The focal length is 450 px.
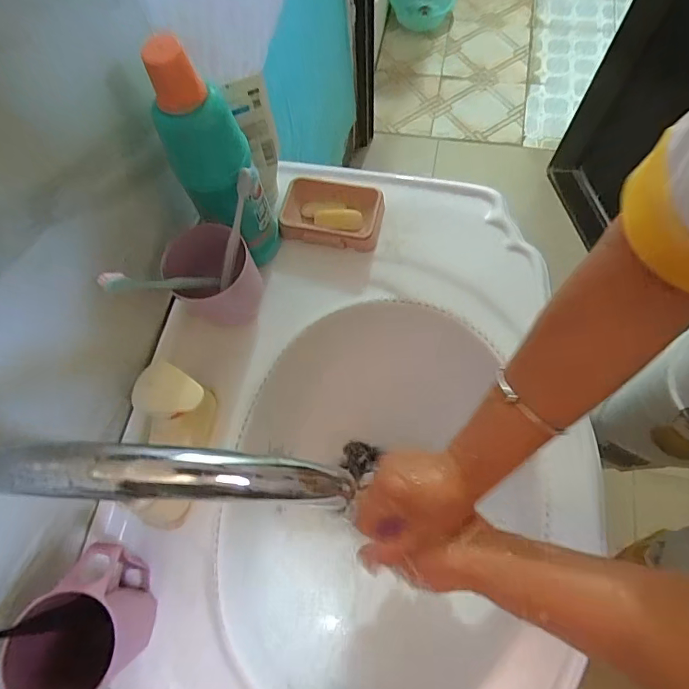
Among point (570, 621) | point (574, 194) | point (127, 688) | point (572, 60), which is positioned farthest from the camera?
point (572, 60)

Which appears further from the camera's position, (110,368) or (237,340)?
(237,340)

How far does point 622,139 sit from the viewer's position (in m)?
1.095

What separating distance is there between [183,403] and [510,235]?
405 millimetres

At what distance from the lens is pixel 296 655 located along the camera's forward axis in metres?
0.445

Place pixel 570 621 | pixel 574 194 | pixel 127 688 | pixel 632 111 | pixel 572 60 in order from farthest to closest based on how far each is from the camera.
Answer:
pixel 572 60 → pixel 574 194 → pixel 632 111 → pixel 127 688 → pixel 570 621

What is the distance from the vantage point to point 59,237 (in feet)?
1.127

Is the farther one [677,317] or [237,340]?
[237,340]

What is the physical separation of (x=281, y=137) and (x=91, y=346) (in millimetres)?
1101

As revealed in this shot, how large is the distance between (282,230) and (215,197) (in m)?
0.111

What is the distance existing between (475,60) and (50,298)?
1679 mm

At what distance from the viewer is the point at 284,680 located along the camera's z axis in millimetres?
418

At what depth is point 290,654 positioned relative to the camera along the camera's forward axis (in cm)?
44.3

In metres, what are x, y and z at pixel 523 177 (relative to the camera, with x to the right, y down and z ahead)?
(0.554, -0.519, 1.393)

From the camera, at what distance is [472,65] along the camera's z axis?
1.555 meters

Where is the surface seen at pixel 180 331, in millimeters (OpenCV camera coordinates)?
(-178, -14, 488)

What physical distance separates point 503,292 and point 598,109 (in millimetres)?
860

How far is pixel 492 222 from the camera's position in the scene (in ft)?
1.773

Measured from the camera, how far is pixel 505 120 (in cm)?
144.8

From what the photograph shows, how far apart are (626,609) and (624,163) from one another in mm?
1165

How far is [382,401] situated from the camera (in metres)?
0.646

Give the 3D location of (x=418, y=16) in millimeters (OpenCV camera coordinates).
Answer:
(263, -1172, 1606)

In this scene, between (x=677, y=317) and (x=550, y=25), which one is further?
(x=550, y=25)
